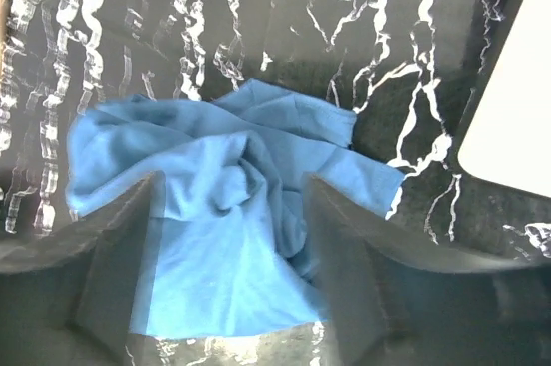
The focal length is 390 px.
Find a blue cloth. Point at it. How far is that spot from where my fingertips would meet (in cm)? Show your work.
Where the fingertips would meet: at (229, 181), depth ~ 14.9 cm
Blue cloth: at (251, 298), depth ~ 28.8 cm
Ahead = object depth - fingertip depth = 28.8 - 14.9 = 13.9 cm
Right of the fingertips ~ 1.5 cm
Down from the fingertips ~ 10.5 cm
Straight-line distance = sqrt(ahead**2 + right**2 + down**2) = sqrt(13.9**2 + 1.5**2 + 10.5**2) = 17.5 cm
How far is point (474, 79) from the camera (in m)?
0.29
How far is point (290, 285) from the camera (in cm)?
26.8
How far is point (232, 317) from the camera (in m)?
0.30
